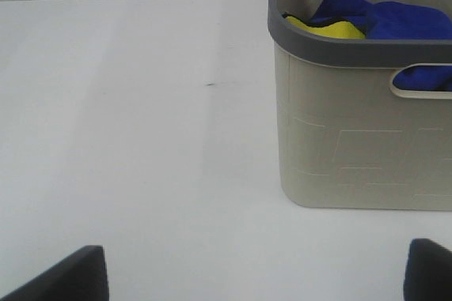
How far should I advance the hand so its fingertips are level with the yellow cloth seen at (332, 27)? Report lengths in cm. Roughly 40.2 cm ahead of the tips.
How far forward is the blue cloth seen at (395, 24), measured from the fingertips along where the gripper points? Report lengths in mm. Looks like 375 mm.
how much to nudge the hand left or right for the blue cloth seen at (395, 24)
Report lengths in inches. From here, 6.6 in right.
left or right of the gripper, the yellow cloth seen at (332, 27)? Right, that's it.
